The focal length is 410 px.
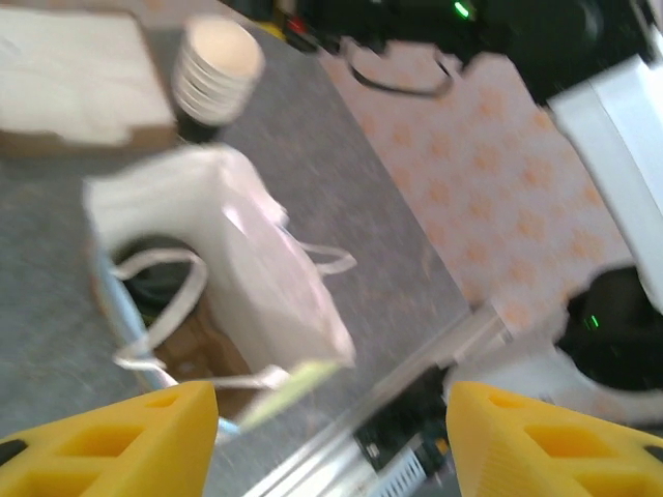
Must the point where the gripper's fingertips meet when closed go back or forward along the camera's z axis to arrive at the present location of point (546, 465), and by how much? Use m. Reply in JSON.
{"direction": "back", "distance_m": 0.036}

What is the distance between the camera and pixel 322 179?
739mm

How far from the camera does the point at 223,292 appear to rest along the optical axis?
18.60 inches

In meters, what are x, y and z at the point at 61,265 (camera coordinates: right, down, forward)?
(-0.318, 0.019, 0.485)

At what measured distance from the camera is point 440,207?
836mm

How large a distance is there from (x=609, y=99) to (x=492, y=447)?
0.227m

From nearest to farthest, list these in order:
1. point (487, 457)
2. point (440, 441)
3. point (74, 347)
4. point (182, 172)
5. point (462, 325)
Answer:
point (487, 457), point (182, 172), point (74, 347), point (440, 441), point (462, 325)

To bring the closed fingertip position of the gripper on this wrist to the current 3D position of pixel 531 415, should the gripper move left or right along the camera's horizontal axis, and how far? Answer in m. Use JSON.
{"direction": "right", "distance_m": 0.036}

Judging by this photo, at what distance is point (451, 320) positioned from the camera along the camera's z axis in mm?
760

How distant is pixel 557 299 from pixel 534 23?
2.060ft

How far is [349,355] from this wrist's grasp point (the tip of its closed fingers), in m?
0.234

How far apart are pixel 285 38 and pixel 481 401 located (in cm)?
29.0

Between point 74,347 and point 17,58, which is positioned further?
point 17,58

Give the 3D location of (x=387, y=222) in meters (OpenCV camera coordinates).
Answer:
(0.117, -0.052, 0.778)

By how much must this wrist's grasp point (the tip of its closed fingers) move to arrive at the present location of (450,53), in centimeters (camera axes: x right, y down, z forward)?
(7.8, -16.0, 16.4)

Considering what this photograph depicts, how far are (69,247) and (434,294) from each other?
58.9 cm

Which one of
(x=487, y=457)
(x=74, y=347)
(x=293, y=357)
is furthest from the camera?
(x=74, y=347)

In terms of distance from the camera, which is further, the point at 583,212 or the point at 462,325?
the point at 462,325

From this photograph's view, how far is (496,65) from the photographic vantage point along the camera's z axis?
659mm

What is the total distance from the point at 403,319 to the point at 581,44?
0.550m

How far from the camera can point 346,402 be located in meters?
0.595

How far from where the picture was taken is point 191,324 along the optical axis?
1.631 ft

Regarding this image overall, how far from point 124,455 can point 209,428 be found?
31 mm

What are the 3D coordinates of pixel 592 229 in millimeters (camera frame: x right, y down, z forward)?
(420, -32, 639)

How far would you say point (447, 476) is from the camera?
0.619 m

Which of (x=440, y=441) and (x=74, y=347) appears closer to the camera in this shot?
(x=74, y=347)

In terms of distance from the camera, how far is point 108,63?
56.7 cm
